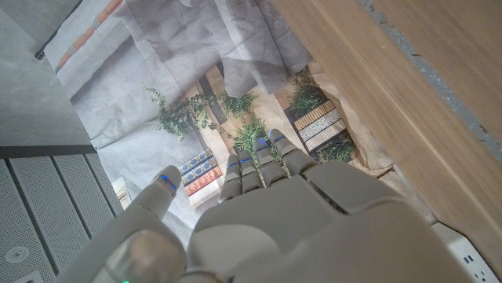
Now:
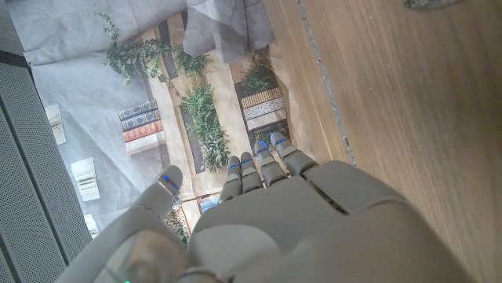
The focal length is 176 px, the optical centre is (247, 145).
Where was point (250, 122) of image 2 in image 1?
[309, 142]
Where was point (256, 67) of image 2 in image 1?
[301, 88]
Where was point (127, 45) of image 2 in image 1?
[176, 107]
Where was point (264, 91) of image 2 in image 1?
[316, 108]
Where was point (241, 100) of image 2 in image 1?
[295, 123]
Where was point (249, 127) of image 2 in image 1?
[310, 148]
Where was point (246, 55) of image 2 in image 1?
[289, 80]
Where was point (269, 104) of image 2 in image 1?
[324, 119]
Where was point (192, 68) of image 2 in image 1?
[239, 108]
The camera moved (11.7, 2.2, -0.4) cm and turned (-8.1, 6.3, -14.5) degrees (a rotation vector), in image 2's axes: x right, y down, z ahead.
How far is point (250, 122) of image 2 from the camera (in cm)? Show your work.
Same point in image 1: (309, 142)
Lens distortion: small
With the camera's turn undone = (309, 142) rotated by (8.1, -6.3, 14.5) degrees = (290, 131)
Parallax in x = 290 − 250 = 40 px
Pixels from centre = 290 − 247 = 43 px
Depth = (focal length × move right − pixels from centre × move ahead) ÷ parallax = (176 × 11.7 − 43 × (-0.4)) ÷ 40 = (2059.2 − (-17.2)) ÷ 40 = 2076.4 ÷ 40 = 51.9 cm
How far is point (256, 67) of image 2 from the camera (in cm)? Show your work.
Same point in image 1: (301, 88)
Lens distortion: small, but non-square pixels can throw off triangulation
Estimated depth ≈ 50.3 cm
